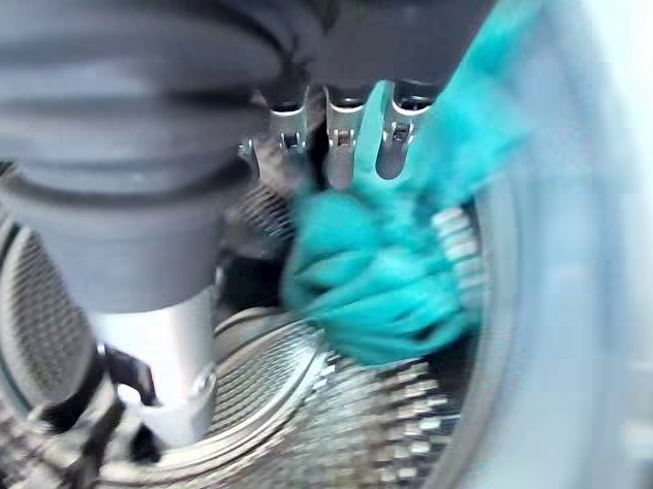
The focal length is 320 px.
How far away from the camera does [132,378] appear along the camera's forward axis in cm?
6.6

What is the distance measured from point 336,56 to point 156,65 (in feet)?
0.192

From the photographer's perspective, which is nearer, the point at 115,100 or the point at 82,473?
the point at 115,100

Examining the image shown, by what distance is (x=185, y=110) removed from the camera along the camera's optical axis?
1.83 inches

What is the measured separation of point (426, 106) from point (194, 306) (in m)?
0.100

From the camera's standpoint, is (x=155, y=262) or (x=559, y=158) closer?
(x=155, y=262)

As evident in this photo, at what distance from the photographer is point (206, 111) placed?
0.049m

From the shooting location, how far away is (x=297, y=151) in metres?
0.163

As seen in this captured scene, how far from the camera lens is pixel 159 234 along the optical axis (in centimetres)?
5.1

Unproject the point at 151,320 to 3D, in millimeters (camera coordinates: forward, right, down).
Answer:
(61, -34, 15)

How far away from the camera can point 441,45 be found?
8.8 centimetres

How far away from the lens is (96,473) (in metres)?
0.130

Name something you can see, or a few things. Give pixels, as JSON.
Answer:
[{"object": "washer drum", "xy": [306, 410]}, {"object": "teal laundry", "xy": [380, 264]}]

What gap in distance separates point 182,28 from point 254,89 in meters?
0.018

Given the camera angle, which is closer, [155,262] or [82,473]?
[155,262]

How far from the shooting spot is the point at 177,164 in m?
0.049

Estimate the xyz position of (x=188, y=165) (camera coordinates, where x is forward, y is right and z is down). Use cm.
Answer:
(5.0, -2.1, -1.2)
